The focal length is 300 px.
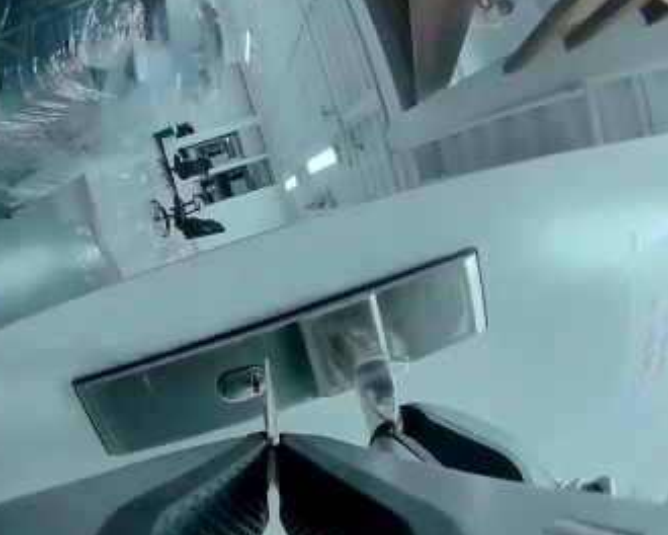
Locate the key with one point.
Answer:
(270, 414)

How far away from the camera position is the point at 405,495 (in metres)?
0.066

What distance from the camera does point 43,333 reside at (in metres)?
0.154

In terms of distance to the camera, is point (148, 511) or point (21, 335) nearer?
point (148, 511)

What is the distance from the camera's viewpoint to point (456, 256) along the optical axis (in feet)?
0.791

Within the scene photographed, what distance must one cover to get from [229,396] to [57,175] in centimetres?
100.8

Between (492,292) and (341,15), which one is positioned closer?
(492,292)

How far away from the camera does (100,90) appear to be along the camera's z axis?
19.54 inches

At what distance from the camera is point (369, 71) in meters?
2.362

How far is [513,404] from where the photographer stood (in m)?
0.285

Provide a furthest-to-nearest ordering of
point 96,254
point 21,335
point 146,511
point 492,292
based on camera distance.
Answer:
point 96,254 > point 492,292 > point 21,335 > point 146,511

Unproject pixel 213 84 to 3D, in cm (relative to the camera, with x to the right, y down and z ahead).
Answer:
(-31.9, -53.1, 75.8)

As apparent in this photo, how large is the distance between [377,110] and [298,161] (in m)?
1.887

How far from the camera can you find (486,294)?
259mm

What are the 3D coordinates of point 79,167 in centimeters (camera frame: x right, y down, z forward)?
(-79.2, -34.6, 74.8)

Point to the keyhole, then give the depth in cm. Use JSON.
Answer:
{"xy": [243, 381], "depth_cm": 19.4}

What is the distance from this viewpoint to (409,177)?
244.9cm

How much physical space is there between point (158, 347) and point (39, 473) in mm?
182

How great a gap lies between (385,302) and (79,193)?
212.8 cm
